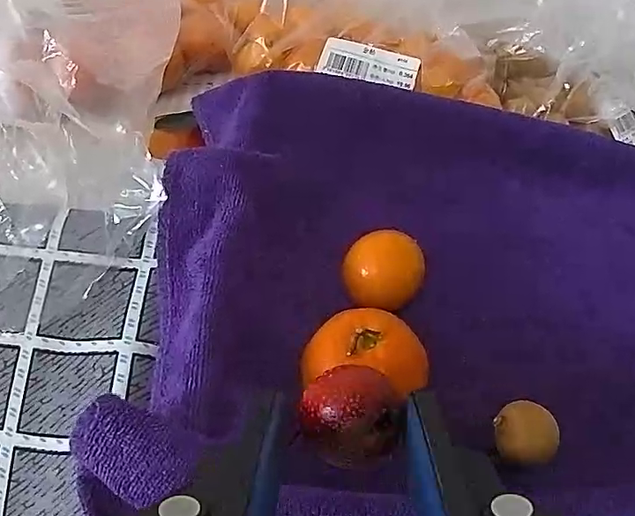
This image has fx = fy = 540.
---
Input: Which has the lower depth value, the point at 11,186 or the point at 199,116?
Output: point at 11,186
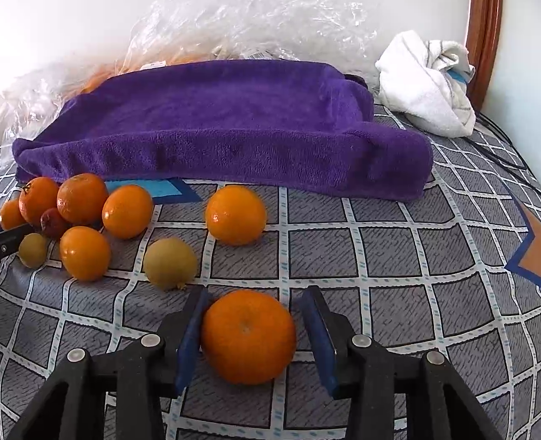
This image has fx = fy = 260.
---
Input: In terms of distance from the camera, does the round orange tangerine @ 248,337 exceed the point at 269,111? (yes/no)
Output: no
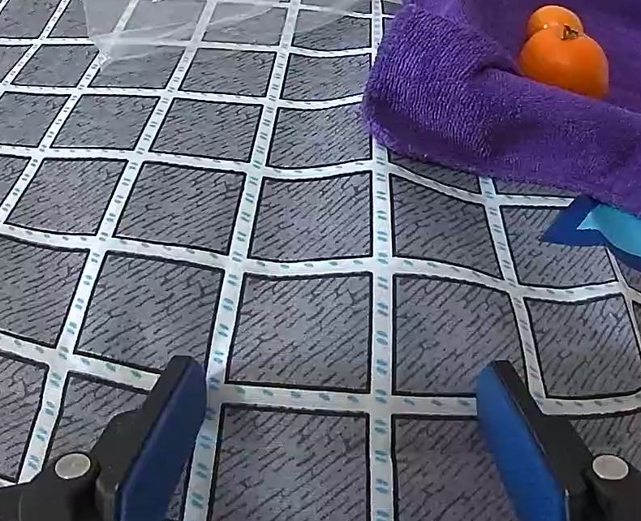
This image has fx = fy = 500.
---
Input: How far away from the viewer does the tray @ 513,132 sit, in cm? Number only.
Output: 15.7
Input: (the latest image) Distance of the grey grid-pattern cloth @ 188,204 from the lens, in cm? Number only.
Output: 15.4
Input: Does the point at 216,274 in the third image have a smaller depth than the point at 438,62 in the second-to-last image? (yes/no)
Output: yes
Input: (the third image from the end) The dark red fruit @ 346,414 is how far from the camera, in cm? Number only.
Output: 12.0
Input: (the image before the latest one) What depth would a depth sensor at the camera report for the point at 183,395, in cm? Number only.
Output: 8.7
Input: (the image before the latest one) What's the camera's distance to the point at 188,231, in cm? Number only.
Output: 15.2
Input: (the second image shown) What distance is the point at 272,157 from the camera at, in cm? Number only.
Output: 16.6
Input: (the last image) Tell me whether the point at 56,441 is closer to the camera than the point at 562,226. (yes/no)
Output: yes
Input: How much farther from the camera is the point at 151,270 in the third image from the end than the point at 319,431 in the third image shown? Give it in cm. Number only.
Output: 9.6
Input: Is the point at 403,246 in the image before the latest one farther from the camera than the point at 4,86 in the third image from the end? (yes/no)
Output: no
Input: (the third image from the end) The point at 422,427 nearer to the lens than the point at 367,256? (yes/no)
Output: yes
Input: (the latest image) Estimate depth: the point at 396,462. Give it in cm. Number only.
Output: 11.0
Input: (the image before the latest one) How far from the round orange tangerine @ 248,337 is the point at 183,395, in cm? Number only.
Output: 4.4
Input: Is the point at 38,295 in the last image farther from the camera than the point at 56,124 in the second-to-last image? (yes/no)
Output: no
